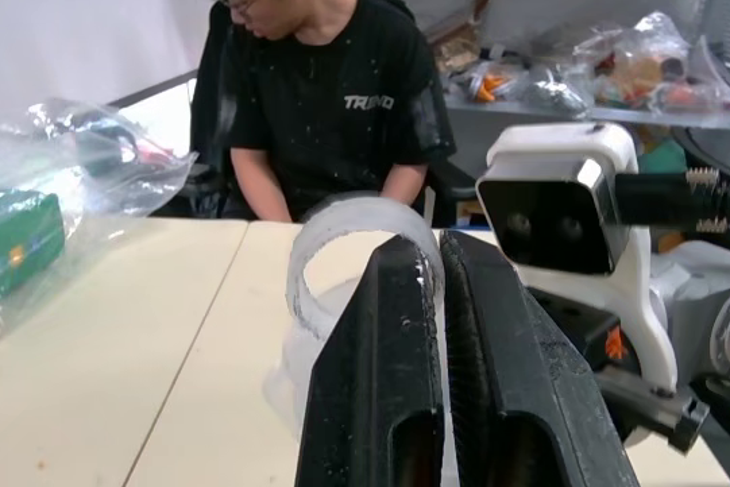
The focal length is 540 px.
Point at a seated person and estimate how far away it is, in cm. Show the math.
Pixel: (317, 87)
Opposite edges: (229, 61), (415, 25)
Apparent span = sqrt((415 - 229)**2 + (61 - 25)**2) = 189 px
Physical span ~ 35.9 cm
Depth = focal length * physical span / apparent span = 540 * 35.9 / 189 = 102.6 cm
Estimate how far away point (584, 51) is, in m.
1.452
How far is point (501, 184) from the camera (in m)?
0.174
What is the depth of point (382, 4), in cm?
98.4
